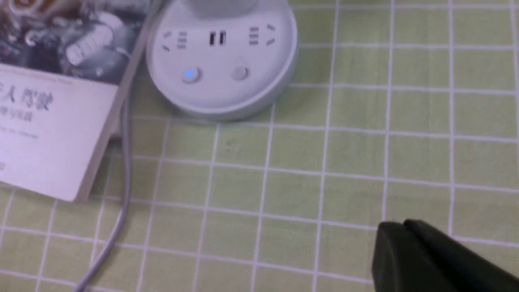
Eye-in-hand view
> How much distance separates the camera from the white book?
32.5 cm
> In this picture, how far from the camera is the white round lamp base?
30.6 cm
